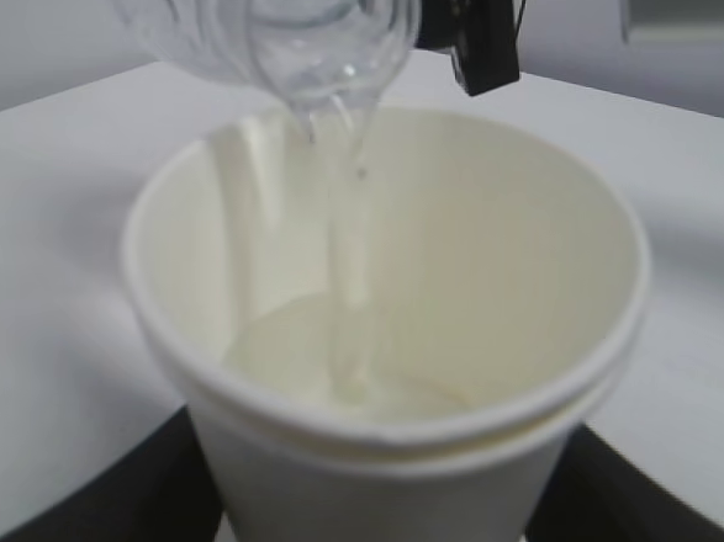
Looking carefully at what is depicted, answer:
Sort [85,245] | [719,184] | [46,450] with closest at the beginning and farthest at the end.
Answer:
[46,450] → [85,245] → [719,184]

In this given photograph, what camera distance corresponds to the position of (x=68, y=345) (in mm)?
227

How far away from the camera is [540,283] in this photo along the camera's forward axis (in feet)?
0.357

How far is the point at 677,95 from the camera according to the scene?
0.552 m

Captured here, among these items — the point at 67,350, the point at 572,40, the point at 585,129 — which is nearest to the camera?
the point at 67,350

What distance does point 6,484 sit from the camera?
0.177 m

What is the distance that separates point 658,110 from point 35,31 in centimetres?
49.6

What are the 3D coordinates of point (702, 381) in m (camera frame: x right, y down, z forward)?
(0.134, 0.043, 0.240)

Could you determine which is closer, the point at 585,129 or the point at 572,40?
the point at 585,129

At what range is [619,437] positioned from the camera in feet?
0.694

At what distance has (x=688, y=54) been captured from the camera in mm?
531

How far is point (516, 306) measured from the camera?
0.117 metres

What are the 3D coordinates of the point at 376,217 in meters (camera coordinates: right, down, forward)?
(0.003, -0.011, 0.127)

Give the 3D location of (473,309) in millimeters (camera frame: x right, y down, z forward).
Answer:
(24, 8, 128)

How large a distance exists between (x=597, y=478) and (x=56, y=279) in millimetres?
238

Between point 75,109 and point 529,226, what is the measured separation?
0.397 metres

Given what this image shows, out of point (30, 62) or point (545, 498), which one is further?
point (30, 62)

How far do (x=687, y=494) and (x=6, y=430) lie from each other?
8.46 inches

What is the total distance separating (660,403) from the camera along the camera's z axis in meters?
0.228

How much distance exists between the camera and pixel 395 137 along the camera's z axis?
117 millimetres

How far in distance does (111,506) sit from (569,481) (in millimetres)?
65

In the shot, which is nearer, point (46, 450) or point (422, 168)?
point (422, 168)

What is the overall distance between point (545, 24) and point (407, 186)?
1.745 feet
